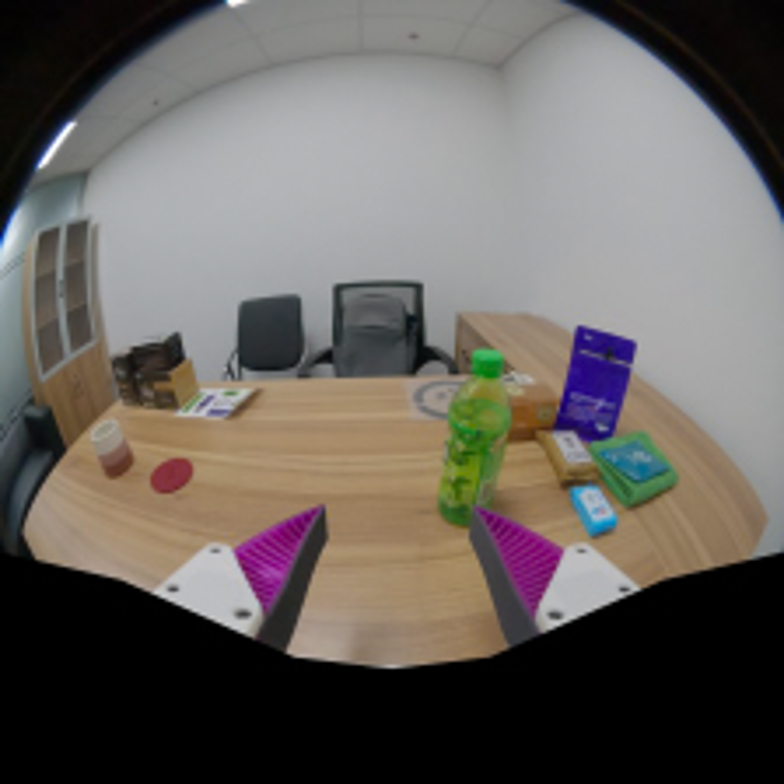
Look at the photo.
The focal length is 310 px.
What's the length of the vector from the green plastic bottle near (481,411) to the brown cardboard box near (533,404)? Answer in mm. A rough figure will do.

The 3D distance between the green plastic bottle near (481,411) and the brown cardboard box near (533,404) comes to 230 mm.

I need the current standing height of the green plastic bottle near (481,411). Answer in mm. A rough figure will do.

In this pose, the height of the green plastic bottle near (481,411) is 199 mm.

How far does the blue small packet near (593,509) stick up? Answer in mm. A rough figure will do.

In this pose, the height of the blue small packet near (593,509) is 24 mm.

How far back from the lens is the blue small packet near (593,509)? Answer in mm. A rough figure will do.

Looking through the camera, the blue small packet near (593,509) is about 297 mm away.

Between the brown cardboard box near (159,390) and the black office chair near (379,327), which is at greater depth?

Depth comparison of the brown cardboard box near (159,390) and the black office chair near (379,327): the farther is the black office chair.

